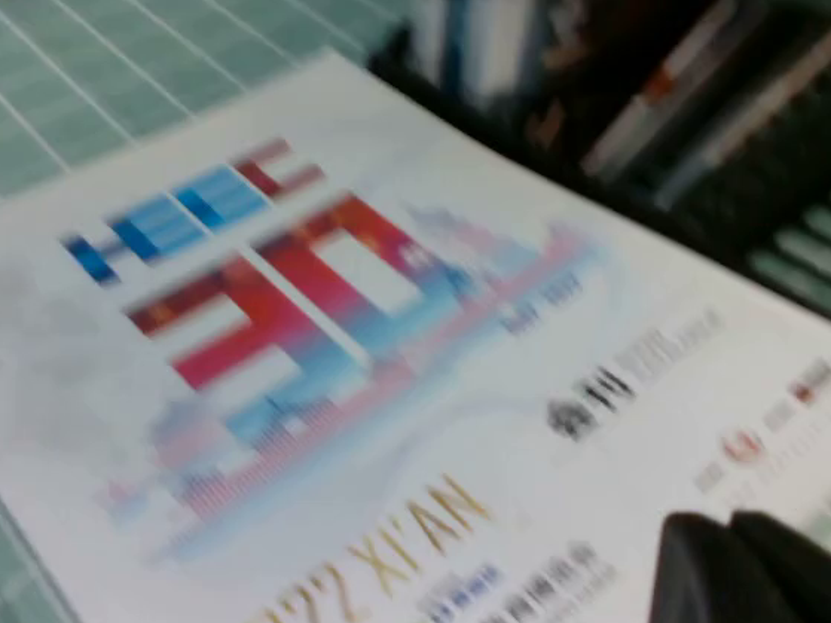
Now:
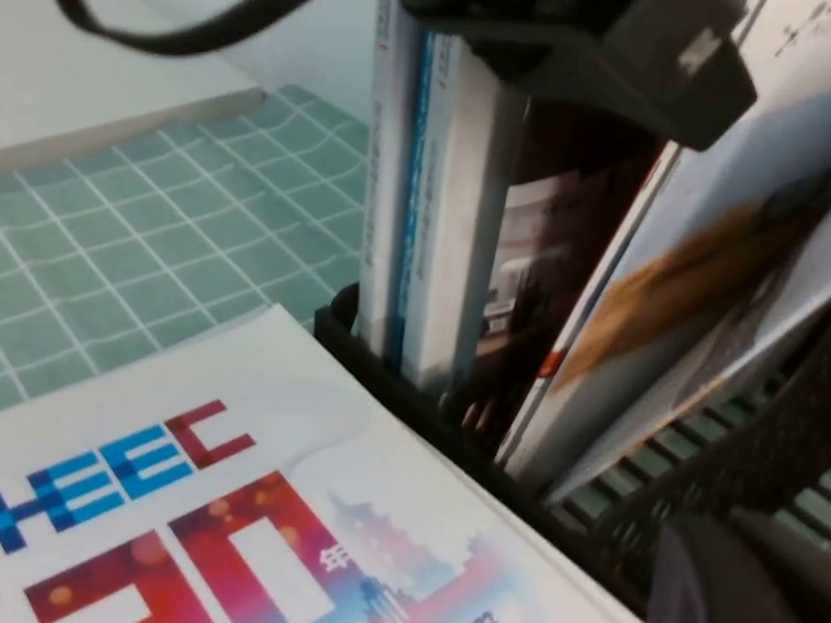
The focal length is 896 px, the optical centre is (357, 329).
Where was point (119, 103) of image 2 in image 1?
out of view
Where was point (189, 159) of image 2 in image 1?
out of view
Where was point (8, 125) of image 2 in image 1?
out of view
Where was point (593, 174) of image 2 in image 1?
out of view
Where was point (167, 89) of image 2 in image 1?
out of view
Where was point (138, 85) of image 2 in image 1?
out of view
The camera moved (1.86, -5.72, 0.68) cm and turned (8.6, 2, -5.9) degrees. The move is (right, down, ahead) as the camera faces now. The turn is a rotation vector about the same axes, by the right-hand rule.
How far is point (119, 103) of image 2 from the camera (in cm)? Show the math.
Match in image 1: out of view, so can't triangulate
Depth by eye ≈ 74.4 cm
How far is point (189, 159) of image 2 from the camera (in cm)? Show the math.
Match in image 1: out of view, so can't triangulate
Depth by eye ≈ 67.3 cm
